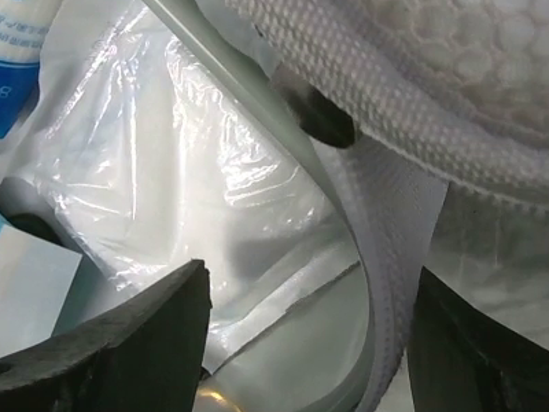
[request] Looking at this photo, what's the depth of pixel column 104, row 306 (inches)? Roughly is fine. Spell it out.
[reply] Eight inches.
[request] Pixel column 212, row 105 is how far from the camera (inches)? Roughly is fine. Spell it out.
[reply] Six inches.
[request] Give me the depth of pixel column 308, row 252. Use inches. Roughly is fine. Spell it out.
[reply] Six inches.
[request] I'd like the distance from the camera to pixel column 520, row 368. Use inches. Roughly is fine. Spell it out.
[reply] Three inches.
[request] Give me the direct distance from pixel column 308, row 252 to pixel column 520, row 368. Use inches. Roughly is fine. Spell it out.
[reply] Three inches.
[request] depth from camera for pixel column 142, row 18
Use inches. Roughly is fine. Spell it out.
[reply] Six inches.
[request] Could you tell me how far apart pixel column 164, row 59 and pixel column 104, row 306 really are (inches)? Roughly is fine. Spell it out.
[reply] Four inches.
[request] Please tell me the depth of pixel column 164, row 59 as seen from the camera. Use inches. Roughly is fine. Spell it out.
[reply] Six inches.
